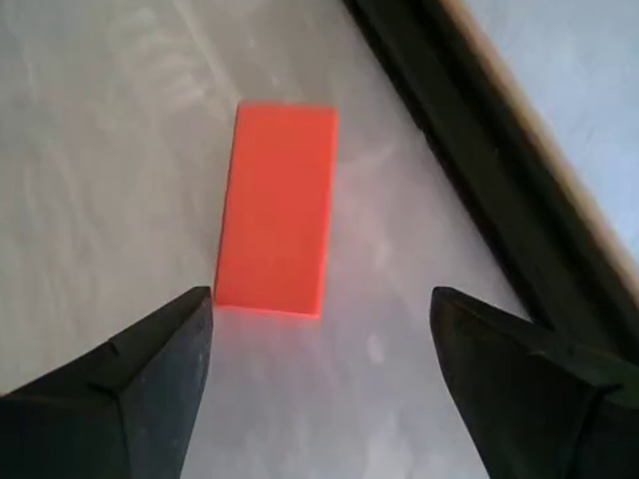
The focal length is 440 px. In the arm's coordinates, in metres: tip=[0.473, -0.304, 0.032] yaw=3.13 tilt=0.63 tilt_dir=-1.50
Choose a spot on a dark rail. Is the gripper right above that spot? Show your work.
Dark rail: pixel (476, 158)
Where the gripper would land: (315, 314)
Offset right in the image ≈ 0.046 m
Offset up in the image ≈ 0.045 m
Image right, in the arm's axes = (cos(yaw), sin(yaw)) = (cos(3.13), sin(3.13)) = (-1.000, 0.012)
Image up, in the arm's axes = (-sin(yaw), cos(yaw)) = (-0.012, -1.000)
Move = offset right · image right + offset up · image up = 0.046 · (-1.000, 0.012) + 0.045 · (-0.012, -1.000) = (-0.047, -0.044) m
Goal = tip + move = (0.473, -0.304) + (-0.047, -0.044) = (0.426, -0.348) m
Length of the move = √((-0.047)² + (-0.044)²) = 0.064 m
Lined up (within 0.02 m)? 0.064 ≥ 0.02, so no
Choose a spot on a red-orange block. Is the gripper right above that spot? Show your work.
Red-orange block: pixel (276, 210)
Where the gripper would land: (315, 314)
Offset right in the image ≈ -0.009 m
Offset up in the image ≈ 0.028 m
Image right, in the arm's axes = (cos(yaw), sin(yaw)) = (cos(3.13), sin(3.13)) = (-1.000, 0.012)
Image up, in the arm's axes = (-sin(yaw), cos(yaw)) = (-0.012, -1.000)
Move = offset right · image right + offset up · image up = -0.009 · (-1.000, 0.012) + 0.028 · (-0.012, -1.000) = (0.009, -0.028) m
Goal = tip + move = (0.473, -0.304) + (0.009, -0.028) = (0.482, -0.332) m
Length of the move = √(0.009² + (-0.028)²) = 0.029 m
Lined up (within 0.02 m)? 0.029 ≥ 0.02, so no
